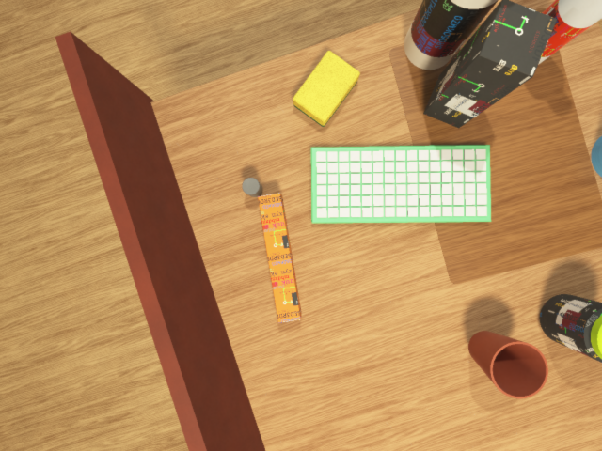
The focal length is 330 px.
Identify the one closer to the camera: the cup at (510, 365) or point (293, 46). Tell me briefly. The cup at (510, 365).
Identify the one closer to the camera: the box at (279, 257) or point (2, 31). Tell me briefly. The box at (279, 257).
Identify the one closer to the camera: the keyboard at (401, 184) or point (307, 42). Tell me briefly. The keyboard at (401, 184).
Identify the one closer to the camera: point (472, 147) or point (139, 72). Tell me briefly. Point (472, 147).
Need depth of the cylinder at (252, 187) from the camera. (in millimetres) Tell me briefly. Close to 530 mm.
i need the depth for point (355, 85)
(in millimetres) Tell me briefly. About 569 mm from the camera.
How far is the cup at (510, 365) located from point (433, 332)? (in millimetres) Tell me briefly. ~123 mm
